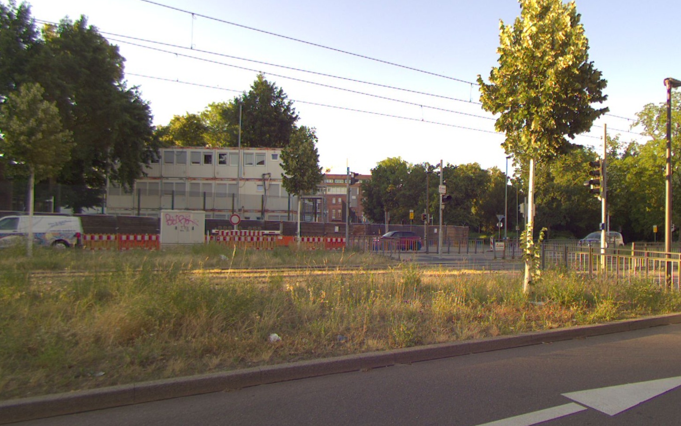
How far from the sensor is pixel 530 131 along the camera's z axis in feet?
28.0

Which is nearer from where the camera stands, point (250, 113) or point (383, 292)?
point (383, 292)

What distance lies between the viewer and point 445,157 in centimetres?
6935

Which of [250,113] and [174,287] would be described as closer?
[174,287]

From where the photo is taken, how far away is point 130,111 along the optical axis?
36.7 metres

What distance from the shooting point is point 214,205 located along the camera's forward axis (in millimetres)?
43999

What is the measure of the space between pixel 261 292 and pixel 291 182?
46.7ft

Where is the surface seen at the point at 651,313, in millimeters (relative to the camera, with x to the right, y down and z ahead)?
(4817, 1495, 6670)

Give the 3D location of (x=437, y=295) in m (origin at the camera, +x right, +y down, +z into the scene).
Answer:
(1.71, 1.40, 7.97)

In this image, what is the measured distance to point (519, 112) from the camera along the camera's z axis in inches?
333

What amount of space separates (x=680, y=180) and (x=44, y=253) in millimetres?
38893

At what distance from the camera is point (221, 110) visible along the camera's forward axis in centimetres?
5622

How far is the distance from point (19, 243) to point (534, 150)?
17.0 meters

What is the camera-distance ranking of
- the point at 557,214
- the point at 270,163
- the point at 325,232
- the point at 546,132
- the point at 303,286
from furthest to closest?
the point at 557,214 > the point at 270,163 > the point at 325,232 > the point at 546,132 > the point at 303,286

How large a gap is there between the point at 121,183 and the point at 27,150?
867 inches

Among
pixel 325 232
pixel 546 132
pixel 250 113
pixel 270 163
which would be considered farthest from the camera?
pixel 250 113

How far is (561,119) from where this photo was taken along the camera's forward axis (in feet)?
28.7

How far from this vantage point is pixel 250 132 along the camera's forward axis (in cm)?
5164

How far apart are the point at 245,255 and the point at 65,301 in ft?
33.2

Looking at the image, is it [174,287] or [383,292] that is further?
[383,292]

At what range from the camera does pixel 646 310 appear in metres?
6.92

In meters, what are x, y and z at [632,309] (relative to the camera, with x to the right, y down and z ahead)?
(4.66, 1.49, 6.90)

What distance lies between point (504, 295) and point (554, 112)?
3.99 metres
